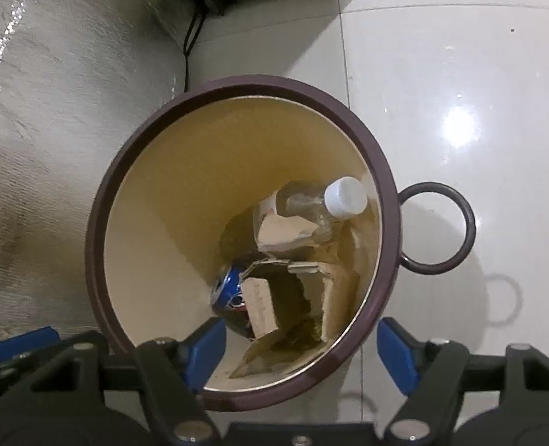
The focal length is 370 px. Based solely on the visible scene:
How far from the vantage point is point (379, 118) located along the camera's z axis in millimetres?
511

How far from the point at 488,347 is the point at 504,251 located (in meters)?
0.125

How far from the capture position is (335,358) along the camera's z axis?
16.5 centimetres

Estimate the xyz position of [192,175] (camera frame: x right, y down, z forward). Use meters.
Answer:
(-0.074, -0.043, 0.326)

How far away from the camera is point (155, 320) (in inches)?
10.95

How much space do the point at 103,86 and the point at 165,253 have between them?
8.84 inches

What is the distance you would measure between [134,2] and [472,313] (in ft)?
2.040

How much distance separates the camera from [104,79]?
38.6 cm

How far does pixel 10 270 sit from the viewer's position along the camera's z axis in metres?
0.255

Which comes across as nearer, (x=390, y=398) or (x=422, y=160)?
(x=390, y=398)

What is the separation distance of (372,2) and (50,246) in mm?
636

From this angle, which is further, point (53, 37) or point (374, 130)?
point (374, 130)

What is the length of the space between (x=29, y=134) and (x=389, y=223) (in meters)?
0.315

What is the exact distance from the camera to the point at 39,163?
11.58 inches

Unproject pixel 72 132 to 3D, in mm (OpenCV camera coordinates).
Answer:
(-212, -94, 338)

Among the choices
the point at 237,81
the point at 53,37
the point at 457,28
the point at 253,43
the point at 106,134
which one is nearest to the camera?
the point at 237,81

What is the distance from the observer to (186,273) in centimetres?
34.9

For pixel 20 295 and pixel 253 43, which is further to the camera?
pixel 253 43

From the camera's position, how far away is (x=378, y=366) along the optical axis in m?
0.423

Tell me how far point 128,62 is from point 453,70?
47.5cm

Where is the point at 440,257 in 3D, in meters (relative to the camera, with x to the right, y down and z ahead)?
(0.209, 0.043, 0.434)

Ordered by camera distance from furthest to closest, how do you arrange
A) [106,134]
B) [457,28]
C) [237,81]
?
[457,28] → [106,134] → [237,81]

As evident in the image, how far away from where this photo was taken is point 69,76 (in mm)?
329
